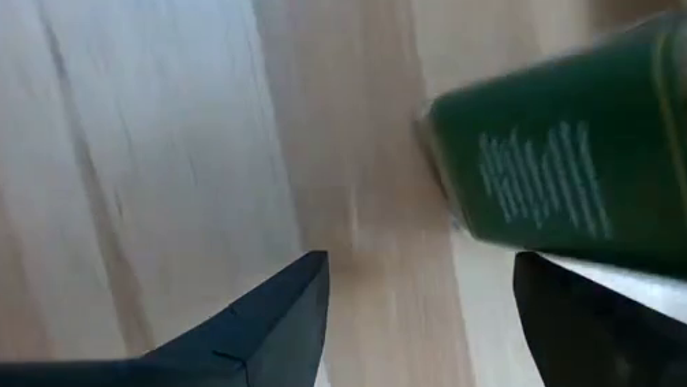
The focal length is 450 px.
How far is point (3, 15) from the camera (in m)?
0.091
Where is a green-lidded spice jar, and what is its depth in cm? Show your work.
Location: (622, 155)
Edges: (611, 36), (662, 274)
Span in the image = sqrt((662 - 611)**2 + (274 - 36)**2) = 243 px
Actual span ~ 3.9 cm
Depth = focal length * actual span / span in the image = 450 * 3.9 / 243 = 7.2 cm
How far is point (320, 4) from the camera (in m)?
0.116
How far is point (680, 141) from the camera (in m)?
0.062
